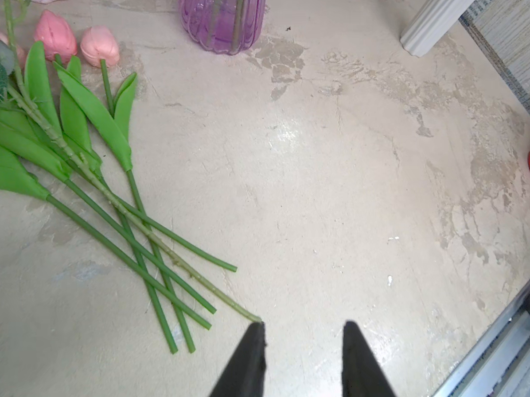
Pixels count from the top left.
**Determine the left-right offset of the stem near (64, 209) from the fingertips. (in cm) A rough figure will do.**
left: 21 centimeters

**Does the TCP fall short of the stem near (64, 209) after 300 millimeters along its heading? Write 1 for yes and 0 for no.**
0

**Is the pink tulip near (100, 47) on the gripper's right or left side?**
left

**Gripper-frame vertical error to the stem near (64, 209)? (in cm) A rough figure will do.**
down: 6 centimeters

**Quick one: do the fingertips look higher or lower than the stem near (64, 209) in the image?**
lower

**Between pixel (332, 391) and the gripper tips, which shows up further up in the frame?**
the gripper tips

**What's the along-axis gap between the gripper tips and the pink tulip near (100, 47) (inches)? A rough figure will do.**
10 inches

